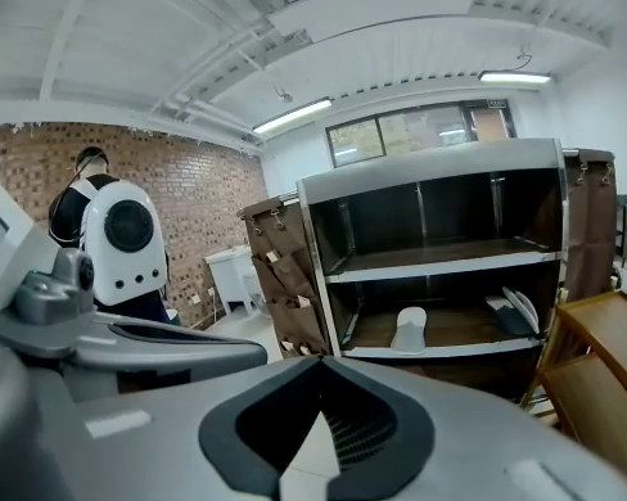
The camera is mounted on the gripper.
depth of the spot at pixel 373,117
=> Its depth is about 118.1 inches.
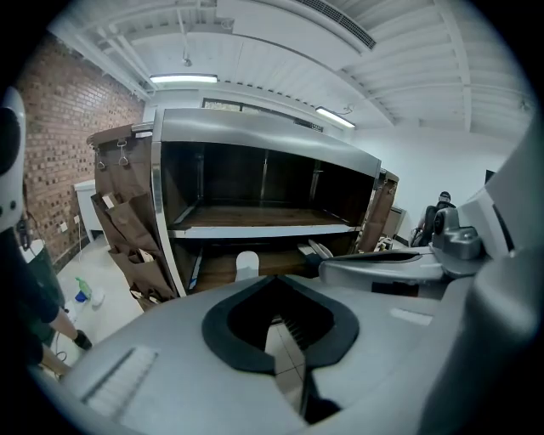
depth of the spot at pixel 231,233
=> Its depth is about 14.4 inches.
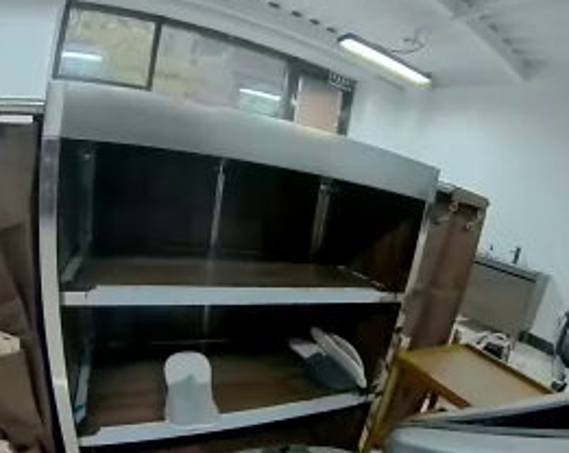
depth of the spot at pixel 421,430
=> Its depth is about 3.5 inches.
